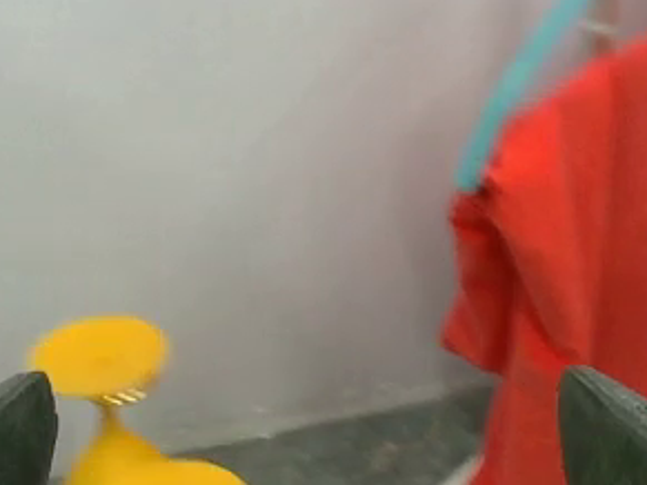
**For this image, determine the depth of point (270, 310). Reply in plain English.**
Around 705 mm.

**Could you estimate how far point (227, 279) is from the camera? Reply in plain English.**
It's 679 mm away.

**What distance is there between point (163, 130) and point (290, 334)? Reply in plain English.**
Around 213 mm.

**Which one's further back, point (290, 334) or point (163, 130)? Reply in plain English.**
Point (290, 334), it's more distant.

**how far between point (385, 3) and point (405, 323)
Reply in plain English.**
280 mm or so.

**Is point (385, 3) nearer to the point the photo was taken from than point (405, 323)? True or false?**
True

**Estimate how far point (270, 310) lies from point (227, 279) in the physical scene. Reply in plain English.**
Around 49 mm.

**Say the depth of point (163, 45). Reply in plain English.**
Somewhere near 573 mm.

